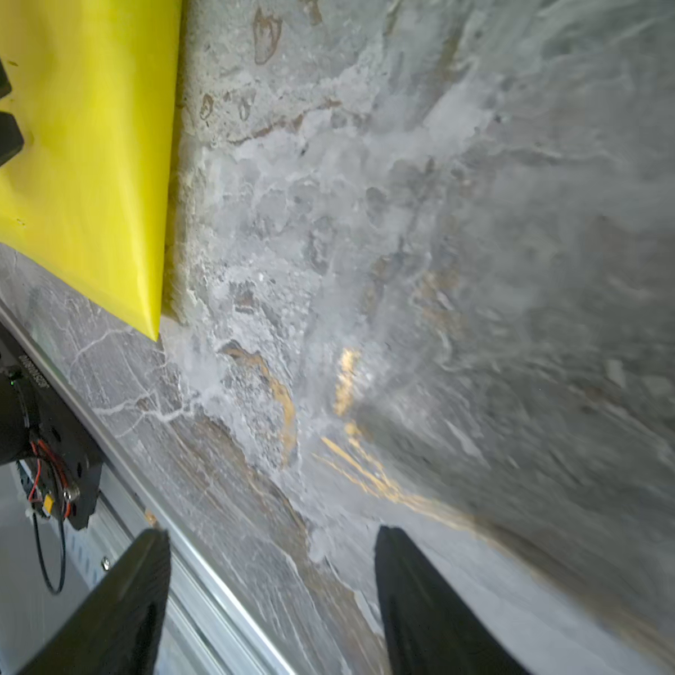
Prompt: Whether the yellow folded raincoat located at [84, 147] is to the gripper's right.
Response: nope

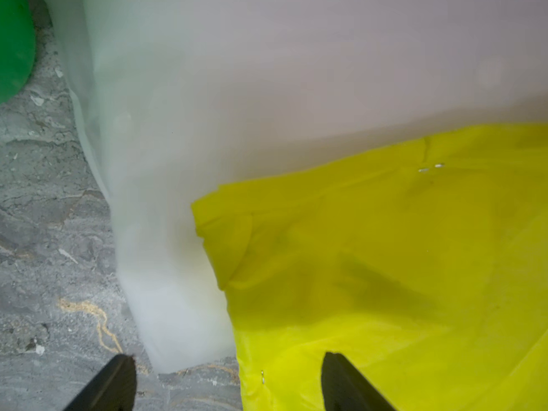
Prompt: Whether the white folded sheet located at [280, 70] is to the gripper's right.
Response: yep

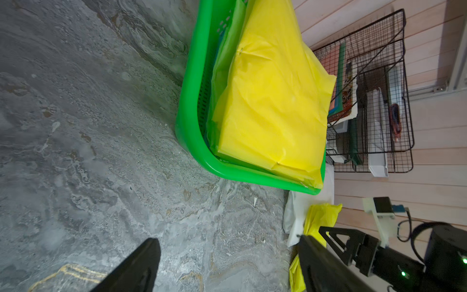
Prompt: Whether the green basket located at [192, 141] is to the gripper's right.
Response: nope

